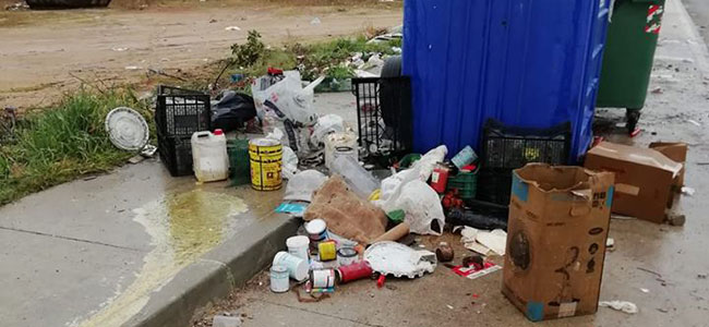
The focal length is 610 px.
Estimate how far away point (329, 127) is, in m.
5.05
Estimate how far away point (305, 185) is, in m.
4.18
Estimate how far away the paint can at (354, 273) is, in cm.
330.1
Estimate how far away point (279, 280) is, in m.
3.21
